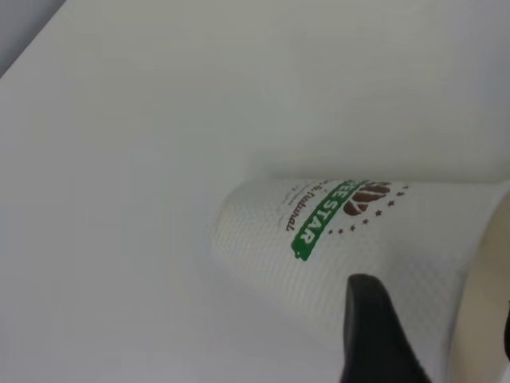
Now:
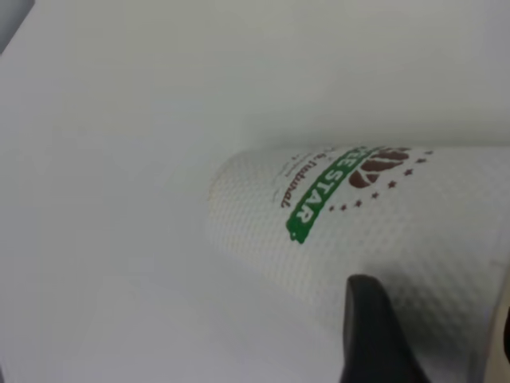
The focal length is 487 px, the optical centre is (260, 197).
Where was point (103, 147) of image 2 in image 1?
[101, 173]
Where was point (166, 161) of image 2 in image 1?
[164, 186]
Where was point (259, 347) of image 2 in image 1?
[253, 355]
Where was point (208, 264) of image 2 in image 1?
[204, 280]
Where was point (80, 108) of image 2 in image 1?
[79, 137]
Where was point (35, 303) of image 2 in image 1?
[23, 323]
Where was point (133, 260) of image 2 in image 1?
[129, 278]
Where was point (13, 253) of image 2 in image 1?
[0, 274]
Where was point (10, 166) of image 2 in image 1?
[1, 189]
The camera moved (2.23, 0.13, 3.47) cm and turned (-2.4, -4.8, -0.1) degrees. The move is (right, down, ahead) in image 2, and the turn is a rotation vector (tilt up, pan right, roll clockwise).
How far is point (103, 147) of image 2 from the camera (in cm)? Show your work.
In image 1: (101, 173)
Lens distortion: small
Corrected for the turn = (101, 173) rotated by (2.4, 4.8, 0.1) degrees = (145, 153)
Parallax in x = 145 − 103 = 42 px
Pixels from centre = 145 − 260 = -115 px
Depth = (focal length × move right − pixels from centre × move ahead) ÷ parallax = (487 × 2.23 − (-115) × 3.47) ÷ 42 = (1086.01 − (-399.05)) ÷ 42 = 1485.06 ÷ 42 = 35.4 cm
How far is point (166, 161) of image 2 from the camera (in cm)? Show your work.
In image 1: (164, 186)
Lens distortion: small
Corrected for the turn = (164, 186) rotated by (2.4, 4.8, 0.1) degrees = (206, 166)
Parallax in x = 206 − 166 = 40 px
Pixels from centre = 206 − 260 = -54 px
Depth = (focal length × move right − pixels from centre × move ahead) ÷ parallax = (487 × 2.23 − (-54) × 3.47) ÷ 40 = (1086.01 − (-187.38)) ÷ 40 = 1273.39 ÷ 40 = 31.8 cm
